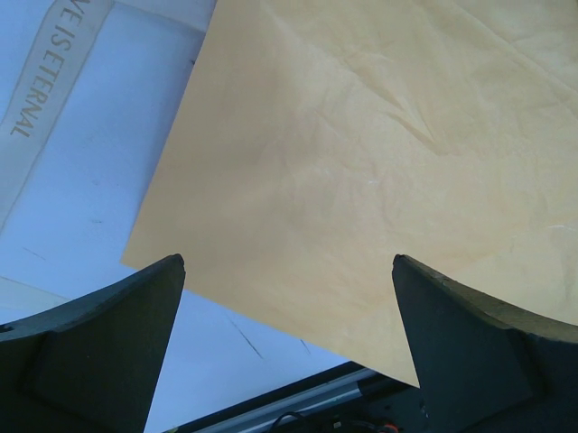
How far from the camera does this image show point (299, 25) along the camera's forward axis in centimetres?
19.3

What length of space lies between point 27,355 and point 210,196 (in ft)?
0.598

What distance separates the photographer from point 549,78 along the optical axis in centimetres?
21.2

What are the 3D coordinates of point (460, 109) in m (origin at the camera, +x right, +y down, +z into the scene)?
(0.104, -0.070, 0.218)

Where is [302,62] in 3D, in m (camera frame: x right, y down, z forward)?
(0.006, -0.091, 0.202)

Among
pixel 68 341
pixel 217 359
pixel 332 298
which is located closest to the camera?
pixel 68 341

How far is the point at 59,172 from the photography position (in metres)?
0.228

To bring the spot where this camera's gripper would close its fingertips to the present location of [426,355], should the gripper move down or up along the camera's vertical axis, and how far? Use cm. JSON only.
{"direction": "down", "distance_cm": 2.5}

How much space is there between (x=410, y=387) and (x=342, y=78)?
0.932ft

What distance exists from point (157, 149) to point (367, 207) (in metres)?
0.144

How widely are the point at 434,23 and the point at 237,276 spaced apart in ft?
0.686

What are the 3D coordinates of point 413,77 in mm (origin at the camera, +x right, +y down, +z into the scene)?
(71, -86, 208)

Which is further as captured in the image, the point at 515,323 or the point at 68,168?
the point at 68,168

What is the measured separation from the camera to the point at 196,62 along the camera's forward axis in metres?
0.200

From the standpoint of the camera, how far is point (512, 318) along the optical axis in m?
0.080

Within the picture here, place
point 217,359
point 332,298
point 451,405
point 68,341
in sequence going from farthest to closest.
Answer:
point 217,359 > point 332,298 > point 451,405 > point 68,341

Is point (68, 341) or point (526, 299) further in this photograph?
point (526, 299)

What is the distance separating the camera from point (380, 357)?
31.9 cm

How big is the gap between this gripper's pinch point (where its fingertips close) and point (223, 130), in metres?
0.109

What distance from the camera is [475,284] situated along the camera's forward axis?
0.931 feet

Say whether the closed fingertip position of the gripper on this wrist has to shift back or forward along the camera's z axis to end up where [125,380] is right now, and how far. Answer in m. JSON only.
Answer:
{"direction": "back", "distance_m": 0.052}

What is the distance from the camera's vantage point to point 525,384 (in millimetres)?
65

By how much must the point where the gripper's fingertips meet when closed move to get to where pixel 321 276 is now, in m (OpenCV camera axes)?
(0.025, 0.025, 0.124)

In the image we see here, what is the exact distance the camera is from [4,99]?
0.207m

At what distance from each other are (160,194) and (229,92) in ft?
0.272

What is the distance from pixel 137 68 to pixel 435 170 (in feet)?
0.642

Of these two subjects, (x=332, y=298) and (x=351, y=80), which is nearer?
(x=351, y=80)
